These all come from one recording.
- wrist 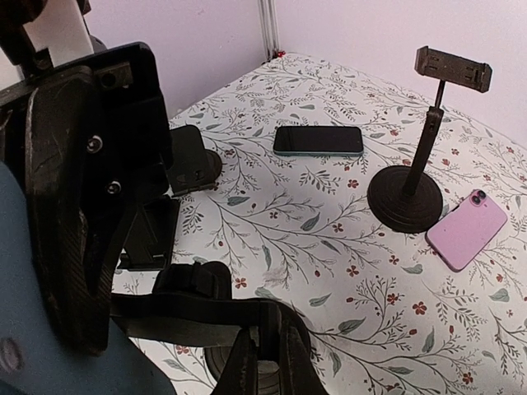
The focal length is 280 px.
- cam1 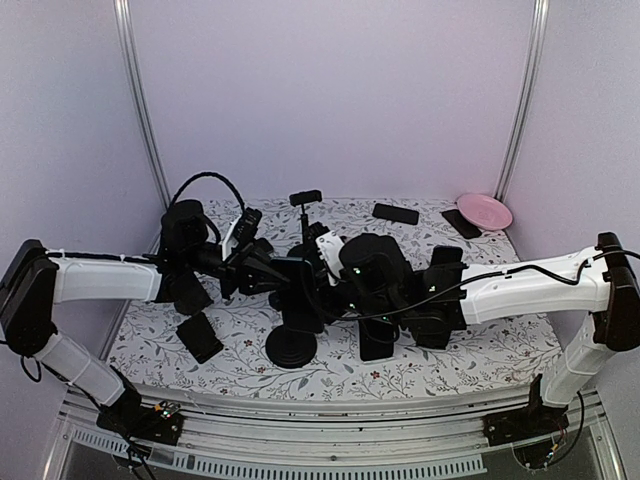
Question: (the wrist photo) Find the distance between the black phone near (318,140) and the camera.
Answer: 44.7 cm

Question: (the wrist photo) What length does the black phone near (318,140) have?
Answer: 14.5 cm

